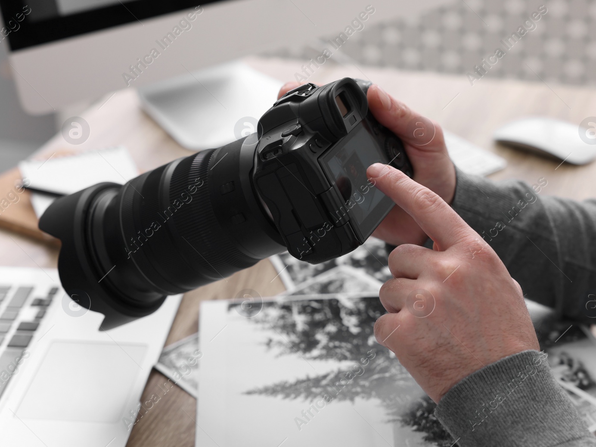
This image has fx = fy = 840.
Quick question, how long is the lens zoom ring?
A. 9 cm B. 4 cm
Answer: A
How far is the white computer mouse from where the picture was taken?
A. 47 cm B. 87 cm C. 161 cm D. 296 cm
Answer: B
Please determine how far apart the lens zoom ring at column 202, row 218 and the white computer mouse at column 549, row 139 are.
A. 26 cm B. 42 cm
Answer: B
